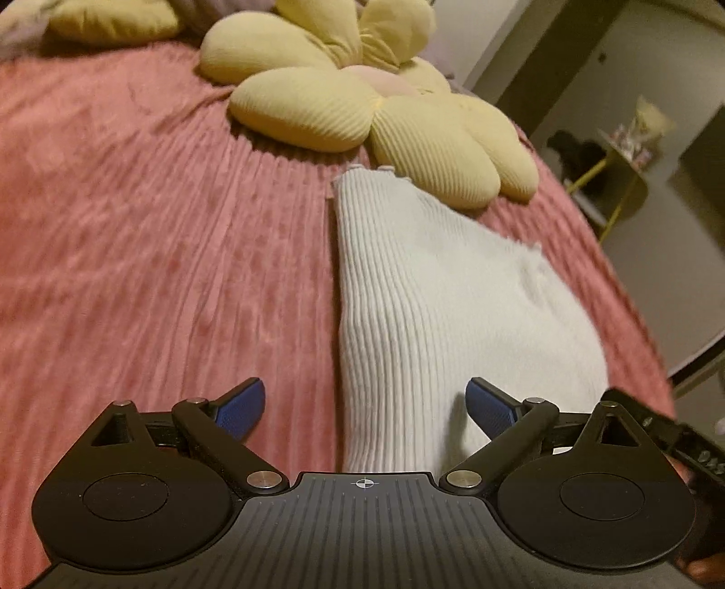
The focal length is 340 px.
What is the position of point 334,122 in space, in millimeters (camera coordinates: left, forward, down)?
(28, 289, -167)

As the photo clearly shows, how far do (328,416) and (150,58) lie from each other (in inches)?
21.62

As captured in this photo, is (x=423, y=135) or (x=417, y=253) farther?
(x=423, y=135)

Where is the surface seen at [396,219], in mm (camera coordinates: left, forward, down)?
(-24, 236, -57)

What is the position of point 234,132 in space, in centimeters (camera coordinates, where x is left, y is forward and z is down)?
(12.4, 28.2, -16.1)

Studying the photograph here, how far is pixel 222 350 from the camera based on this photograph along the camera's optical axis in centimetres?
16.5

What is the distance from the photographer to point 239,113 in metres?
0.28

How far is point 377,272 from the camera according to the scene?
0.20 meters

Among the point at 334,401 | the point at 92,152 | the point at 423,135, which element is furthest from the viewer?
the point at 423,135

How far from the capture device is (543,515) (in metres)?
0.05

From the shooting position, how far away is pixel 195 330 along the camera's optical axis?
16.5 centimetres

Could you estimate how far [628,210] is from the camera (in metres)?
1.59

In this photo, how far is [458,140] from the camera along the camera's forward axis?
0.33 meters

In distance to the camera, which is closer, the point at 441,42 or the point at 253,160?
the point at 253,160

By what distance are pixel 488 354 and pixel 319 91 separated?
27.9 centimetres

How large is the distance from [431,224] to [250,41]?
338 millimetres

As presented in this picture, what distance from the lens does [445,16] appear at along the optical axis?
1349 millimetres

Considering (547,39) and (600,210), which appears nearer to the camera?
(600,210)

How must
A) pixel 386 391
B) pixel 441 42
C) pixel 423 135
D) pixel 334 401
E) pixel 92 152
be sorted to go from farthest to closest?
1. pixel 441 42
2. pixel 423 135
3. pixel 92 152
4. pixel 334 401
5. pixel 386 391

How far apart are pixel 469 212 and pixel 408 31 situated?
364mm

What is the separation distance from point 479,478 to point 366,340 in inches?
4.40

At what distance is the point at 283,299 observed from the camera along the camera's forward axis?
0.656 ft

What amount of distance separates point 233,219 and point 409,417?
17.4 centimetres
